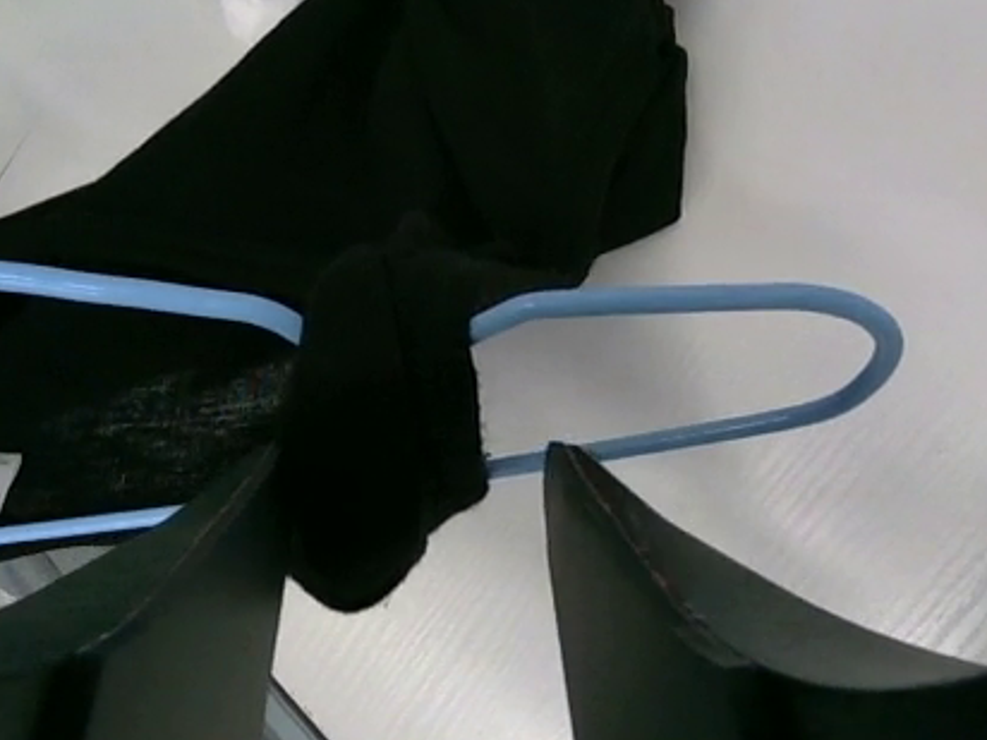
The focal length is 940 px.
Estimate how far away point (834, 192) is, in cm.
31.4
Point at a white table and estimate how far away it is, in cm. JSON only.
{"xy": [899, 65], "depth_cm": 31.4}
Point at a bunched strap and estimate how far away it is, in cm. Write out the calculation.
Location: (384, 410)
Opposite edges: (286, 399), (484, 456)
Span in the image = sqrt((484 - 286)**2 + (456 - 399)**2) = 206 px
Physical span ~ 3.2 cm
Distance = focal length * physical span / span in the image = 940 * 3.2 / 206 = 14.6 cm
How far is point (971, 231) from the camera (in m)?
0.294
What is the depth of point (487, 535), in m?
0.339
